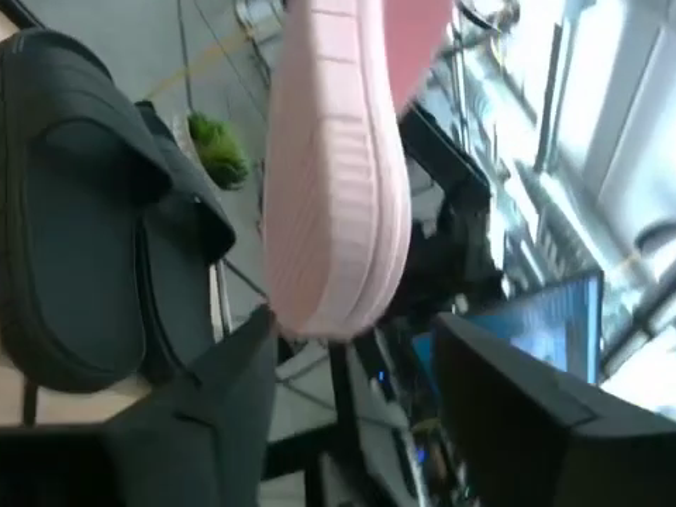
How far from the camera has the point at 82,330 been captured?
20.9 centimetres

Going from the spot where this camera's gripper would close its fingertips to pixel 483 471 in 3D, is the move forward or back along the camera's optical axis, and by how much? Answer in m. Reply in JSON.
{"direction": "back", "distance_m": 0.027}

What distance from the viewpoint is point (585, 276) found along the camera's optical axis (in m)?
0.93

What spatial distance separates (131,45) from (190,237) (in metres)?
3.07

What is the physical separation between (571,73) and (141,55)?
337.1 cm

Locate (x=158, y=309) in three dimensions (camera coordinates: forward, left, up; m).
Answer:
(0.277, 0.111, -0.035)

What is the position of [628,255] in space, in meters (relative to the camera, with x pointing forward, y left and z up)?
(3.985, -2.496, -0.020)

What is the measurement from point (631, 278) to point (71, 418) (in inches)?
176.30

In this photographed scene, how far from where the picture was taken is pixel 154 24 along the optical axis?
3.36 metres

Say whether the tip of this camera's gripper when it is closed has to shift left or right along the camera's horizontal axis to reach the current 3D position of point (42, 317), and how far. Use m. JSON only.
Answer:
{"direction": "left", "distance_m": 0.134}

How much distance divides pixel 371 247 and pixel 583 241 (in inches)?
185.97

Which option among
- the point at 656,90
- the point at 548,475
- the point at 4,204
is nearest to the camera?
the point at 548,475

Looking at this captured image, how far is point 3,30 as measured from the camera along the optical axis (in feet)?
1.68

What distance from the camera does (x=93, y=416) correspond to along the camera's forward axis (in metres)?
0.43

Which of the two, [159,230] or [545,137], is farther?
[545,137]

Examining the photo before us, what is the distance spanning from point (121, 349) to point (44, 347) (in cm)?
4.3

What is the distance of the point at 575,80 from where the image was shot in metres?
3.86

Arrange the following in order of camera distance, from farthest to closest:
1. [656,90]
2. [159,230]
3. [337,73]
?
[656,90] → [159,230] → [337,73]

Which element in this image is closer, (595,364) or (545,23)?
(595,364)

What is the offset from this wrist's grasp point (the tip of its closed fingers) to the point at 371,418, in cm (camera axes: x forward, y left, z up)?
(87.3, -6.5, -33.8)

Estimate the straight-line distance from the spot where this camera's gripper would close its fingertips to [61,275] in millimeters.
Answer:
173

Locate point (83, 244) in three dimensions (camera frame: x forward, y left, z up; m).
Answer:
(0.237, 0.136, 0.005)

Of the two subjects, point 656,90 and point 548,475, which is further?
point 656,90

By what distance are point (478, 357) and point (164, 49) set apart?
3.85m

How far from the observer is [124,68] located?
8.698 feet

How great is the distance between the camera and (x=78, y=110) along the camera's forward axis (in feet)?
0.75

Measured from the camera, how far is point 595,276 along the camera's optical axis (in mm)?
926
